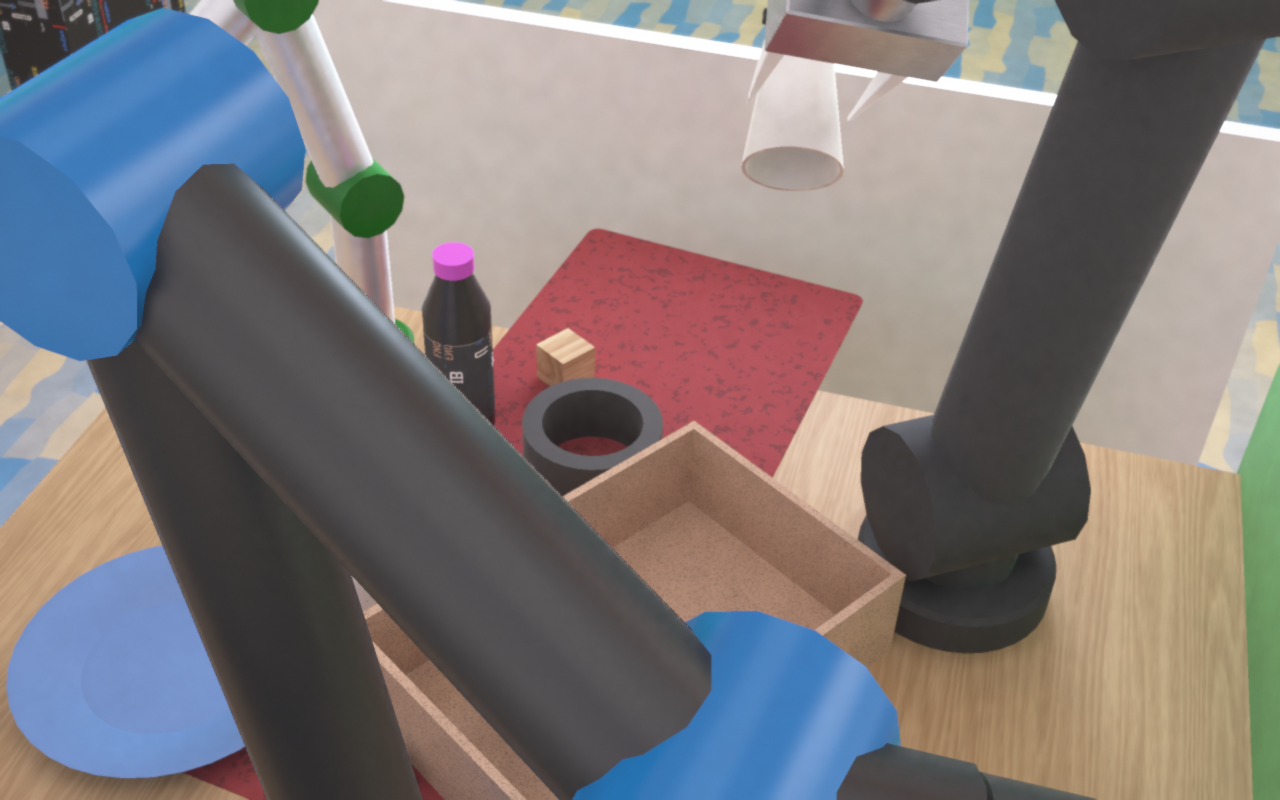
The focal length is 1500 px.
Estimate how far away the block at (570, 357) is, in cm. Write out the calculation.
True span ≈ 4.6 cm
Edges: (537, 357), (594, 357)
Span in the image = 594 - 537 = 57 px
Distance from the camera = focal length * true span / span in the image = 1500 * 4.6 / 57 = 121.1 cm
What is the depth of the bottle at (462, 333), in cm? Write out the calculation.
True span ≈ 4.9 cm
Edges: (424, 335), (491, 332)
Span in the image = sqrt((491 - 424)^2 + (335 - 332)^2) = 67 px
Distance from the camera = focal length * true span / span in the image = 1500 * 4.9 / 67 = 109.7 cm
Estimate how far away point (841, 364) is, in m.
1.52
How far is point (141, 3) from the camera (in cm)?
283.8
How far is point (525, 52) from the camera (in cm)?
139.6
